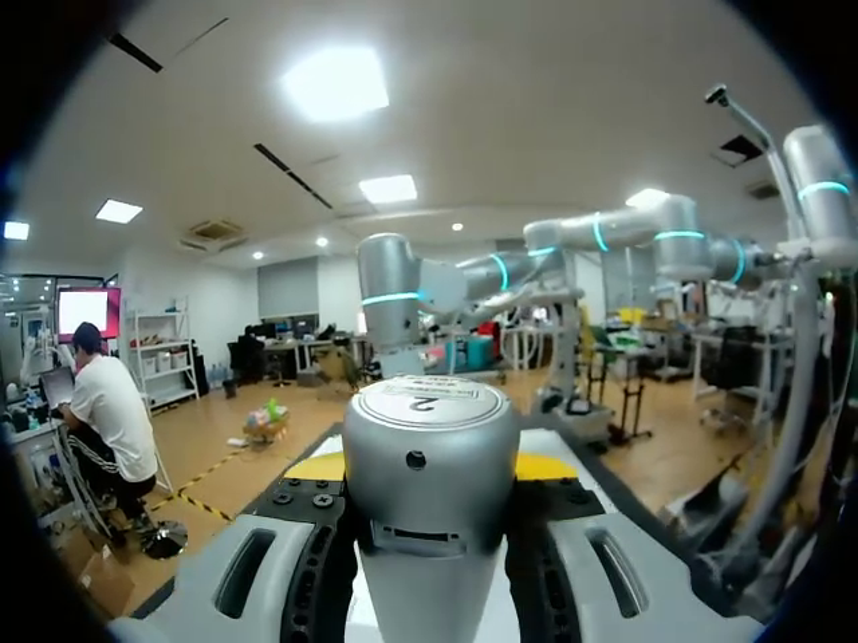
A scanner reads this picture one horizontal line at a time, beginning with the top line. Which of the grey cylindrical metal probe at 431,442 or the grey cylinder at 389,268 does it reach first?
The grey cylinder
Suppose a haze effect is added that grows stronger toward the top of the picture; which of the grey cylinder at 389,268 or the grey cylindrical metal probe looks hazier?
The grey cylinder
If the camera focused exactly on the grey cylindrical metal probe, would the grey cylinder at 389,268 be blurred because it lies behind the focus or in front of the focus?
Behind the focus
If you set aside whichever of the grey cylindrical metal probe and the grey cylinder at 389,268 is farther from the camera, is the grey cylinder at 389,268 what remains?
No
